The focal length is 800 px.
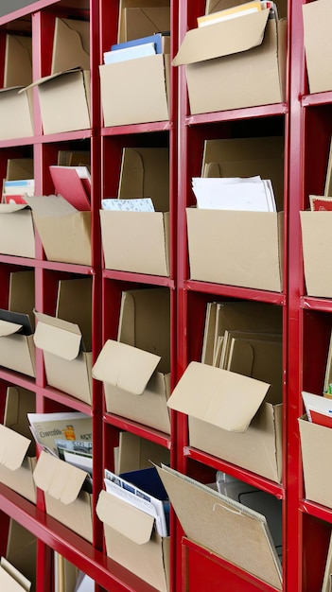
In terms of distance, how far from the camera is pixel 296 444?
167 centimetres

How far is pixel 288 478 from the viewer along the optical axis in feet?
5.52

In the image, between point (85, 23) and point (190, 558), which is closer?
point (190, 558)

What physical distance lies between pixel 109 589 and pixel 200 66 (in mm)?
1446

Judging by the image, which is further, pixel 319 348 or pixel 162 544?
pixel 162 544

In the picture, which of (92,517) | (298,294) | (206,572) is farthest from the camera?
(92,517)

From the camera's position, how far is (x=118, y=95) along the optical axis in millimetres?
2146

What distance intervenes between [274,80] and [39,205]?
1013 mm

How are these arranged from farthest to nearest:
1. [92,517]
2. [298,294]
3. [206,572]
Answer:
[92,517] → [206,572] → [298,294]

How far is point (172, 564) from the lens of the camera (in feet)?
6.83

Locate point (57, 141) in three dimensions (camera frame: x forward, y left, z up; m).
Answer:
(2.49, 0.34, 0.48)

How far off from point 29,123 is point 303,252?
1.35 metres

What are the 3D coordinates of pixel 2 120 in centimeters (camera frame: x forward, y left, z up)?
(279, 57, 61)

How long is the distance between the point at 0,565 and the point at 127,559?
85 centimetres

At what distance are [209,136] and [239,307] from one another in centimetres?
43

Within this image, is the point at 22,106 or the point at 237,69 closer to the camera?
the point at 237,69

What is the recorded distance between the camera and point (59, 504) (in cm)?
258

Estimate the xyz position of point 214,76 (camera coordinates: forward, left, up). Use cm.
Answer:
(179, -11, 50)

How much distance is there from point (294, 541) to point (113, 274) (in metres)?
0.91

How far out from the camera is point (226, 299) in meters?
2.06

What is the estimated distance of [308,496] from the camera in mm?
1635

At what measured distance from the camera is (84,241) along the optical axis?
2350mm

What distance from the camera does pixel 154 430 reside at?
216 cm
